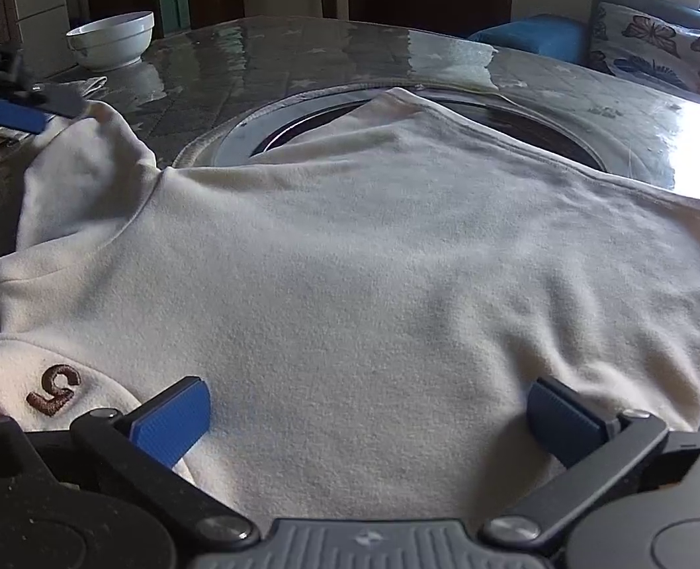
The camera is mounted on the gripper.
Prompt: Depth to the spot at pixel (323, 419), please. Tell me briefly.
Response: I'd estimate 14.9 cm.

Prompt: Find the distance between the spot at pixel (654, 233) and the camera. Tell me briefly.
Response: Approximately 22.2 cm.

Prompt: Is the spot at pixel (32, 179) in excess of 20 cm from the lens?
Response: Yep

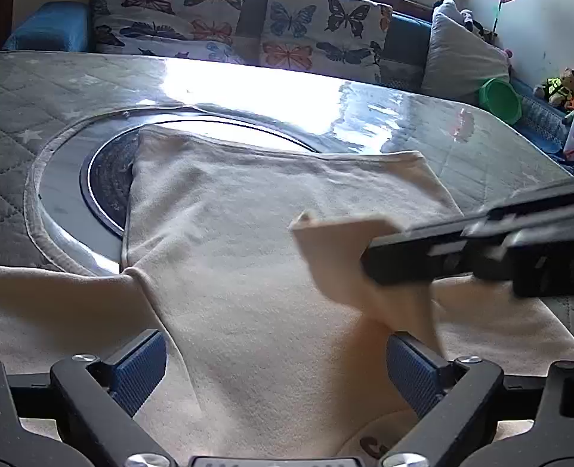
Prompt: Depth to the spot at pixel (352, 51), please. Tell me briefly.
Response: I'd estimate 190.5 cm.

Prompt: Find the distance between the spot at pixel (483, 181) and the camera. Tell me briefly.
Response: Approximately 49.7 cm.

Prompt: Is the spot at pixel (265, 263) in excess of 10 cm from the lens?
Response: Yep

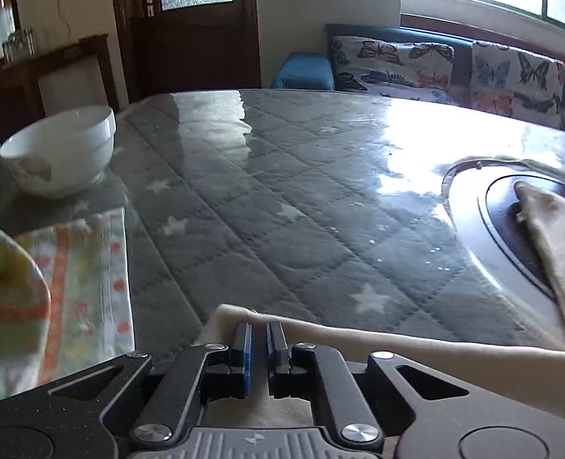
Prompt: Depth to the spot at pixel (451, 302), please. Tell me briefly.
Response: I'd estimate 19.8 cm.

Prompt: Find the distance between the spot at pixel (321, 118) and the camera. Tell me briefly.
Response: Approximately 45.3 cm.

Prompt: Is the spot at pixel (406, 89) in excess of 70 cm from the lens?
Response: Yep

